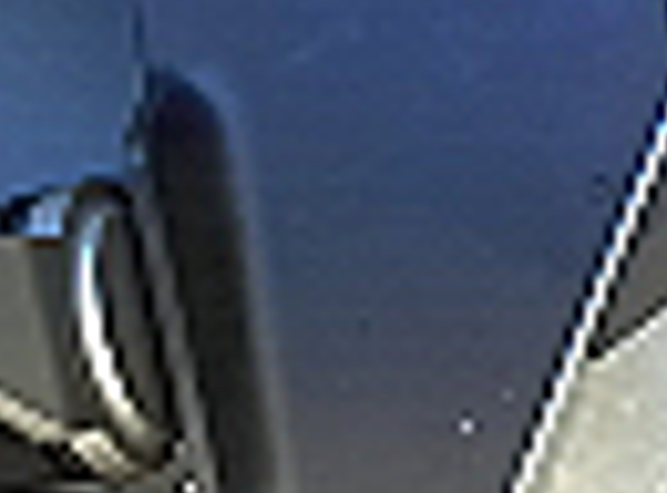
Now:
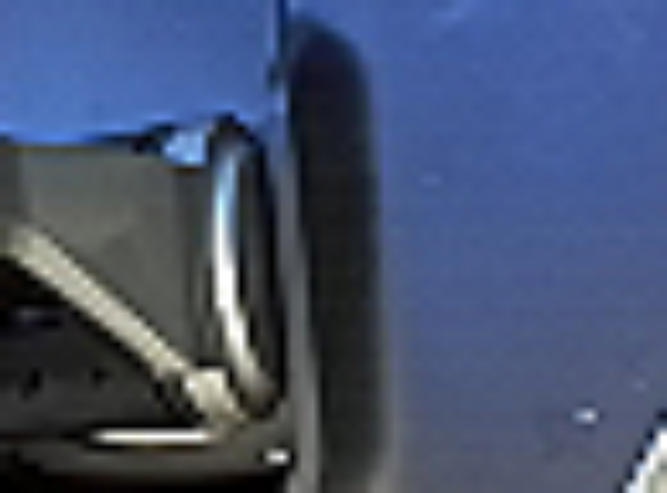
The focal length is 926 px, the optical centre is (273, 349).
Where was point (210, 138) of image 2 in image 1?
[66, 209]
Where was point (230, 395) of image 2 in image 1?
[118, 451]
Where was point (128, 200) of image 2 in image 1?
out of view
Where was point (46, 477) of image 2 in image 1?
out of view
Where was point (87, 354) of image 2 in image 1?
out of view
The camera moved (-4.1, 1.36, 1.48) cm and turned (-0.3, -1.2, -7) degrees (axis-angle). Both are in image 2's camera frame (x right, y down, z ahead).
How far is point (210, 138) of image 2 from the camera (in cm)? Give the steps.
Same point in image 1: (66, 209)
Lens distortion: small
With the camera's turn undone = (66, 209) rotated by (0.3, 1.2, 7) degrees = (105, 182)
Shift in x = 105 - 210 = -105 px
Pixels from centre = 105 - 273 = -168 px
Depth = (focal length * move right - pixels from centre * move ahead) / shift = (926 * (-4.1) - (-168) * 1.48) / (-105) = (-3796.6 - (-248.64)) / (-105) = -3547.96 / (-105) = 33.8 cm
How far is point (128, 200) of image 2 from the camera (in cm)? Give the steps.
Same point in image 1: out of view, so can't triangulate
Depth ~ 29.2 cm
